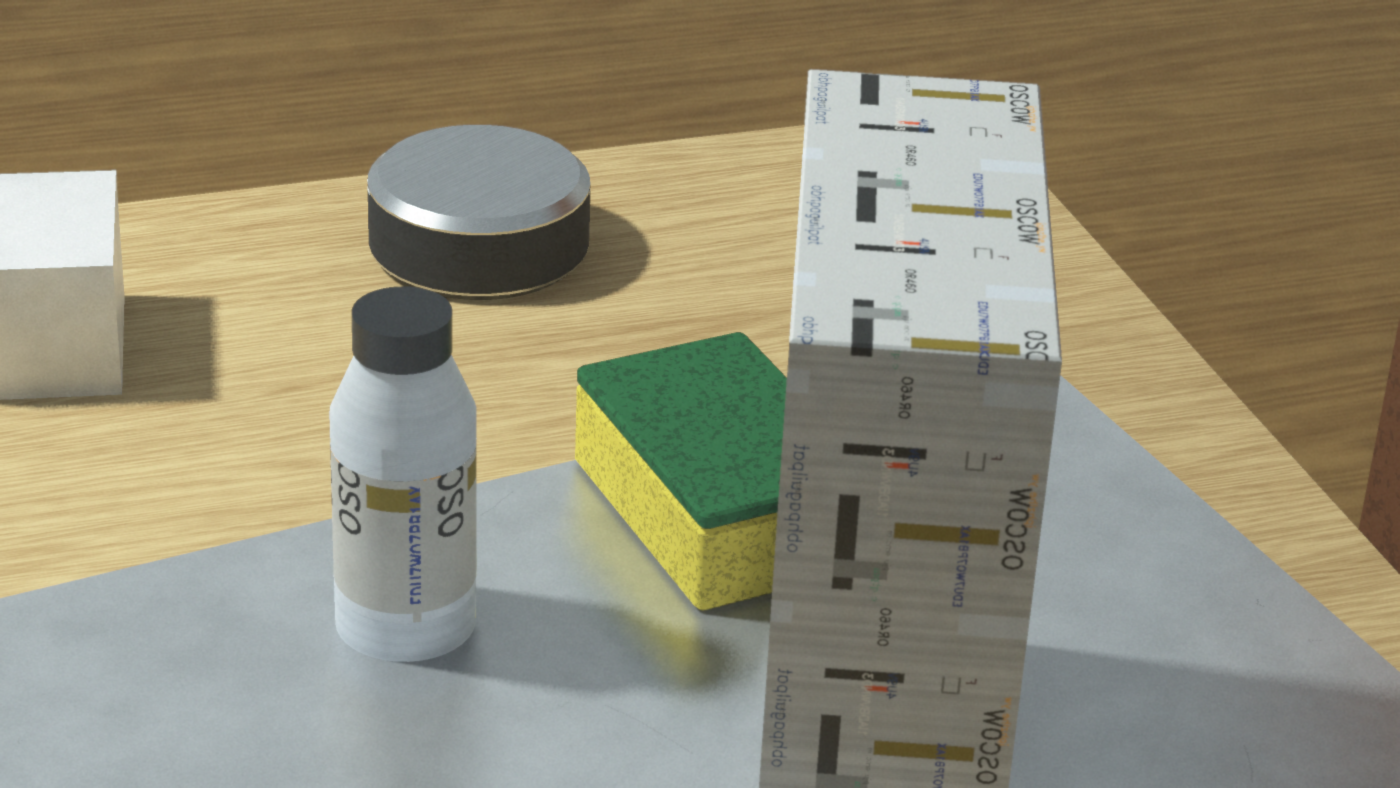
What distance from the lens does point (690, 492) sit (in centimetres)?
93.6

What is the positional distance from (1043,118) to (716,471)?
232.5 centimetres

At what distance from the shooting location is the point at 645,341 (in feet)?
3.58

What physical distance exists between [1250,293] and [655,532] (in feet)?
6.65

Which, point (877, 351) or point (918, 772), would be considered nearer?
point (877, 351)

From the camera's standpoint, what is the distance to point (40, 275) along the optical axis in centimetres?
101.5

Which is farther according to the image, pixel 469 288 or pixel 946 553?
pixel 469 288

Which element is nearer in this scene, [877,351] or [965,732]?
[877,351]

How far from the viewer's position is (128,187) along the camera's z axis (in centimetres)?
299.5

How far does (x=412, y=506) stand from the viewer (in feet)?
2.91

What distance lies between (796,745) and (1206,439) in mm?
324

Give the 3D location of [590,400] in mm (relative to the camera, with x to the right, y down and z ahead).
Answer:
(-37, 2, 994)

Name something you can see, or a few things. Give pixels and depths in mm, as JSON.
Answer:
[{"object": "can", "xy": [478, 211], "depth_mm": 1098}, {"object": "box", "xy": [912, 435], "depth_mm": 723}]

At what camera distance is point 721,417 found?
0.97m

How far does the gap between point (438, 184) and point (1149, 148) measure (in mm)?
2143

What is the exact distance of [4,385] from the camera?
3.397ft

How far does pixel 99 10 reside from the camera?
3.35 metres

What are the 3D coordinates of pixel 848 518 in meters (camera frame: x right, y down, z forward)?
(0.037, 0.031, 0.737)
